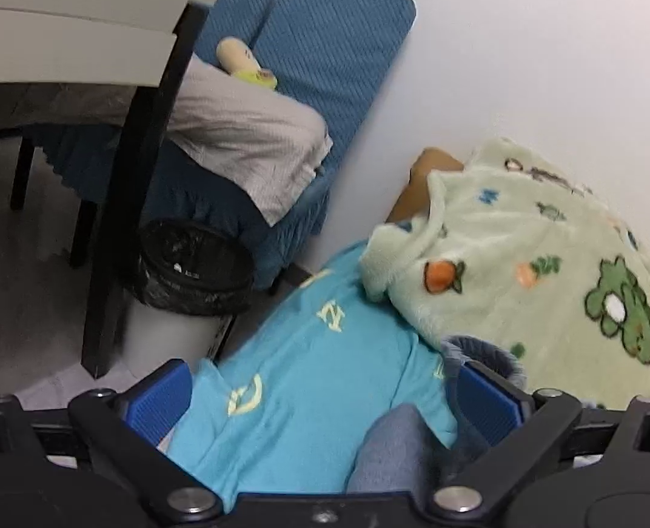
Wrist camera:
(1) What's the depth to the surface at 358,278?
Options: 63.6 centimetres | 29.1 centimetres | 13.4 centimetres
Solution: 63.6 centimetres
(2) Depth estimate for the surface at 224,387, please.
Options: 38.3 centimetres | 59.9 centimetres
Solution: 38.3 centimetres
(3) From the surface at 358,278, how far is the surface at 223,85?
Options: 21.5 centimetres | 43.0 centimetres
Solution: 43.0 centimetres
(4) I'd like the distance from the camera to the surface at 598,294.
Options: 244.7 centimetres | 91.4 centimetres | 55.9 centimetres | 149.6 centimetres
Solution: 55.9 centimetres
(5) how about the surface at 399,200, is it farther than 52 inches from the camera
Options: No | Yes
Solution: No
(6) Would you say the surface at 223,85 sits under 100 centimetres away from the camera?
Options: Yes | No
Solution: Yes
